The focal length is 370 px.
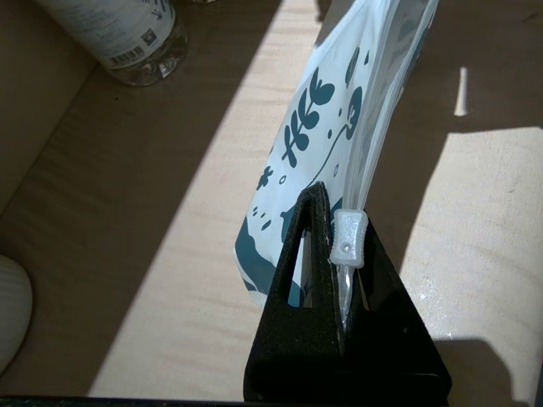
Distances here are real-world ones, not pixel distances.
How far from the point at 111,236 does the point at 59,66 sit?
0.494 ft

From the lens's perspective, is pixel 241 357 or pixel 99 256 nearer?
pixel 241 357

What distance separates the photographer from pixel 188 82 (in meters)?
0.278

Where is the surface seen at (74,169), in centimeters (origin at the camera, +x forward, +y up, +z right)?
(28.1, 2.5, -14.5)

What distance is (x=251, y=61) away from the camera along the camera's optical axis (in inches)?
10.39

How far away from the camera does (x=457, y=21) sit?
0.219m

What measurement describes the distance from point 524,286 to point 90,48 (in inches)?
11.69

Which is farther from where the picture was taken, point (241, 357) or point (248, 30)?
point (248, 30)

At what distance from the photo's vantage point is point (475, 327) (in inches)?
6.17

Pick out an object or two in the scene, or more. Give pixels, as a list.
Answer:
- printed bag (323, 130)

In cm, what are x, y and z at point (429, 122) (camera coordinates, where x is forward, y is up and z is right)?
(20.0, 4.5, 8.8)

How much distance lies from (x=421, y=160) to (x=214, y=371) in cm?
15.4

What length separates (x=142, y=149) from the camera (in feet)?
0.874

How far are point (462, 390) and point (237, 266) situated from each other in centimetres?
12.3

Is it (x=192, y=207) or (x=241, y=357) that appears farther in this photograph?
(x=192, y=207)

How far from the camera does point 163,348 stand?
20.2 centimetres

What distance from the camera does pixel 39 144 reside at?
0.300 m

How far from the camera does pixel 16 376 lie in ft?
0.741
